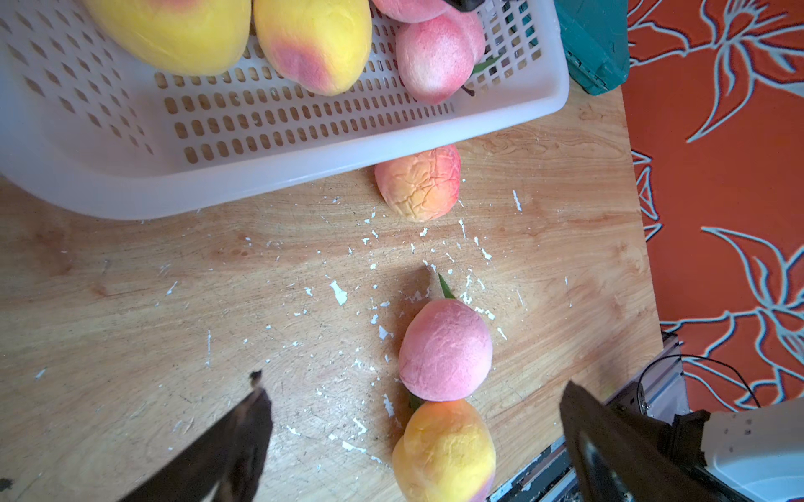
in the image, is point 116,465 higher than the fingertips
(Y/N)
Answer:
N.
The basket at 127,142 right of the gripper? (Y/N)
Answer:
N.
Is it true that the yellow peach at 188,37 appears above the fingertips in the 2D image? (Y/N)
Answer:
Y.
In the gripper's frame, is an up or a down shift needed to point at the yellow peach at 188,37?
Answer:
Up.
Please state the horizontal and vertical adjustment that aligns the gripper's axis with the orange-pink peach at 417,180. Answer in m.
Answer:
0.009 meters to the right / 0.031 meters up.
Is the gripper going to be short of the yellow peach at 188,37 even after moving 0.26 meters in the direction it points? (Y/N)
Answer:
N.
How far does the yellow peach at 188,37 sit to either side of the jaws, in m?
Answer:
0.113 meters to the left.
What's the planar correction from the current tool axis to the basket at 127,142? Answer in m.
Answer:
0.139 meters to the left / 0.067 meters up.
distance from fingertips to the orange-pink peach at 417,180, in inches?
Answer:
6.1 inches.
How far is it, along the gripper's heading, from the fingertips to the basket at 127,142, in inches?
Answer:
3.3 inches.
